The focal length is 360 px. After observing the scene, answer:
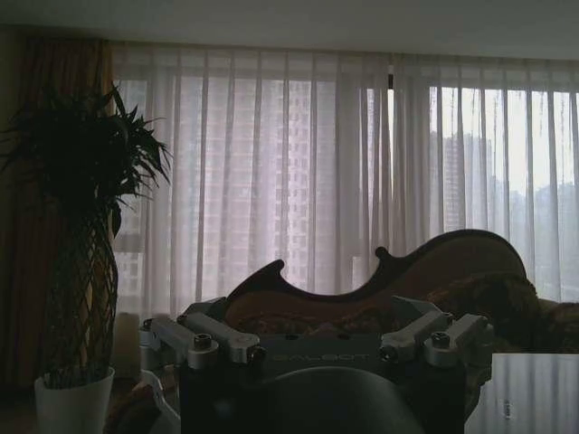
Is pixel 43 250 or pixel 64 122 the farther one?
pixel 43 250

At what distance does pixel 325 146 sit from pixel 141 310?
5.526 feet

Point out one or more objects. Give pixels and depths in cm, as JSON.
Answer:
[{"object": "white pot", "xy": [73, 401], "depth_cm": 151.5}]

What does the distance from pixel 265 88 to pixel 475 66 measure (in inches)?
61.12

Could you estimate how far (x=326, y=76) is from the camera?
251.0 centimetres

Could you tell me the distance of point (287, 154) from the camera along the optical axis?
8.095 ft

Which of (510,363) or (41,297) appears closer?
(510,363)

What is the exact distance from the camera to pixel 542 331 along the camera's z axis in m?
1.543

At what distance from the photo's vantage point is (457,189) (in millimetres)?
2541

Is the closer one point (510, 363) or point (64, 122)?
point (510, 363)

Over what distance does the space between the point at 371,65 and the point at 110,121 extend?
1.815m

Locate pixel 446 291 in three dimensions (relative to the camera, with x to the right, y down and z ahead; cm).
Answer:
(74.0, 33.3, 167.3)

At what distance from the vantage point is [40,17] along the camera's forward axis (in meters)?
2.039

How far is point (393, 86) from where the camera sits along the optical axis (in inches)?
101.03

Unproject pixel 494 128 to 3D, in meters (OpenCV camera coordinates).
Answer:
(1.491, -0.673, 2.572)

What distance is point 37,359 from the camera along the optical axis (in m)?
2.109

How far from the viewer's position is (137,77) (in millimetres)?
2449

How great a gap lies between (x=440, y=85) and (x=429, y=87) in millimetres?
82
